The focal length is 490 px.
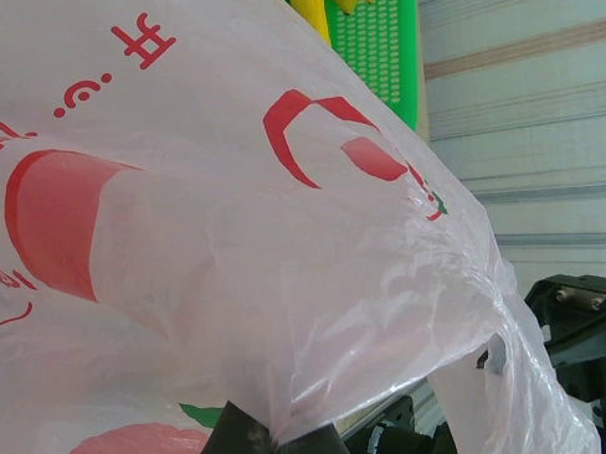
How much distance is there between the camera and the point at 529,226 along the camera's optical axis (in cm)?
78.7

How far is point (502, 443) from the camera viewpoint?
0.673 feet

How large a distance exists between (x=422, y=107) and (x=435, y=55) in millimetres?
123

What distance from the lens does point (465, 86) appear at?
81.8cm

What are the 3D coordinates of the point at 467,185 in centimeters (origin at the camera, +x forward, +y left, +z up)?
(83.5, -27.5, 7.1)

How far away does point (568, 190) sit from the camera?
2.461ft

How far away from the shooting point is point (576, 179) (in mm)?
743

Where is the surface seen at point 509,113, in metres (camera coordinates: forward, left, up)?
(0.783, -0.326, 0.180)

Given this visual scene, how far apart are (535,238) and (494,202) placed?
8.2cm

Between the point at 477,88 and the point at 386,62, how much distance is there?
1.125 ft

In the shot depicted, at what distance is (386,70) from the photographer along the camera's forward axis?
52.9 cm

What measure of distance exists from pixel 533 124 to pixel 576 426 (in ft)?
2.142

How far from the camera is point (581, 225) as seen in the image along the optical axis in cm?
74.6

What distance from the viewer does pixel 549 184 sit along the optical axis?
2.509 ft

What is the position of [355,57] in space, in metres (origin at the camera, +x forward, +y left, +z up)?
(0.544, -0.059, 0.191)

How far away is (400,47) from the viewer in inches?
20.59
